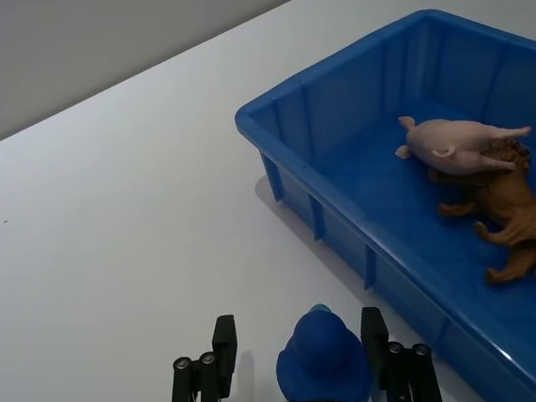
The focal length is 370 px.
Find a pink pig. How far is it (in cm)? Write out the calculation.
Pixel: (460, 146)
Edges: (459, 175), (465, 120)
Size in the image = sqrt((465 - 459)**2 + (175 - 120)**2) = 55 px
Actual size ~ 3.0 cm
Distance from the camera = focal length * actual size / size in the image = 370 * 3.0 / 55 = 20.2 cm
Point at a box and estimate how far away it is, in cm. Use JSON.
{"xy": [286, 122], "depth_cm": 24.6}
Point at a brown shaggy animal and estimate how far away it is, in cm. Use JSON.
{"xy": [512, 225], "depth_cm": 19.9}
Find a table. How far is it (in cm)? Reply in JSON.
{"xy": [118, 225], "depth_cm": 28.2}
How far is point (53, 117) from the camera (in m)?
0.398
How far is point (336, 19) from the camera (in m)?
0.440
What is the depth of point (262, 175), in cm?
29.3
